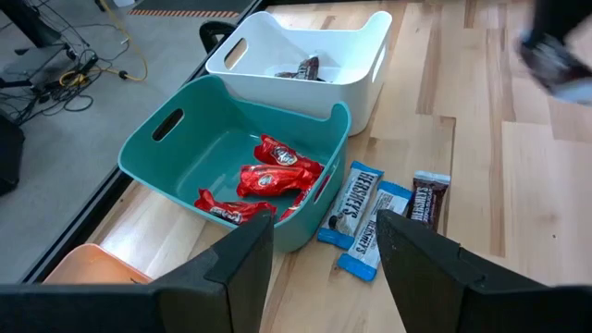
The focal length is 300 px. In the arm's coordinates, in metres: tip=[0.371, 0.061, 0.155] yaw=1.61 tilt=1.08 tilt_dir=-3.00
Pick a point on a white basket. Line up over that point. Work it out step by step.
White basket: pixel (350, 51)
Where the gripper would land: (351, 329)
Gap right in the image ≈ 0.036 m
Gap up in the image ≈ 0.305 m
Image right, in the arm's axes = (cos(yaw), sin(yaw)) = (cos(1.61), sin(1.61)) = (-0.039, 0.999)
Image up, in the arm's axes = (-sin(yaw), cos(yaw)) = (-0.999, -0.039)
Move = gap right × image right + gap up × image up = 0.036 × (-0.039, 0.999) + 0.305 × (-0.999, -0.039) = (-0.306, 0.024) m
Target = tip + move = (0.371, 0.061) + (-0.306, 0.024) = (0.065, 0.085) m
Distance to move = √((-0.306)² + 0.024²) = 0.307 m
Lined up before moving (within 0.02 m)? 0.307 ≥ 0.02, so no
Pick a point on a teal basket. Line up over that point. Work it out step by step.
Teal basket: pixel (188, 149)
Where the gripper would land: (351, 329)
Gap right in the image ≈ -0.168 m
Gap up in the image ≈ 0.193 m
Image right, in the arm's axes = (cos(yaw), sin(yaw)) = (cos(1.61), sin(1.61)) = (-0.039, 0.999)
Image up, in the arm's axes = (-sin(yaw), cos(yaw)) = (-0.999, -0.039)
Move = gap right × image right + gap up × image up = -0.168 × (-0.039, 0.999) + 0.193 × (-0.999, -0.039) = (-0.186, -0.175) m
Target = tip + move = (0.371, 0.061) + (-0.186, -0.175) = (0.185, -0.114) m
Distance to move = √((-0.186)² + (-0.175)²) = 0.255 m
Lined up before moving (within 0.02 m)? 0.255 ≥ 0.02, so no
